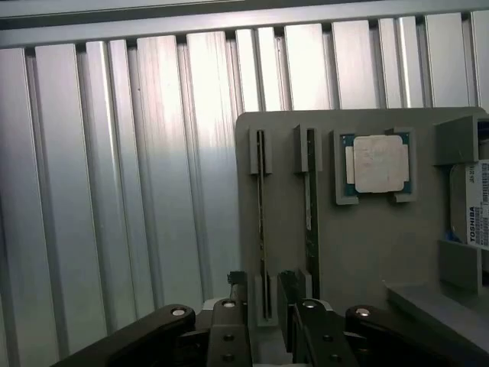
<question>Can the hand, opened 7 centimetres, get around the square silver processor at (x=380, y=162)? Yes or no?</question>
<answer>Yes.</answer>
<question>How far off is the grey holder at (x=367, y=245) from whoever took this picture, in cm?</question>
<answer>Around 24.0 centimetres.</answer>
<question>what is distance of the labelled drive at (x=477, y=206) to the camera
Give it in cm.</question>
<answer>Around 20.9 centimetres.</answer>
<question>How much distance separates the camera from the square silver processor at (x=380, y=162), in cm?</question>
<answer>Around 22.7 centimetres.</answer>
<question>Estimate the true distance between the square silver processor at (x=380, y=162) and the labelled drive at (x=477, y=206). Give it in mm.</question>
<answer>Around 71 millimetres.</answer>
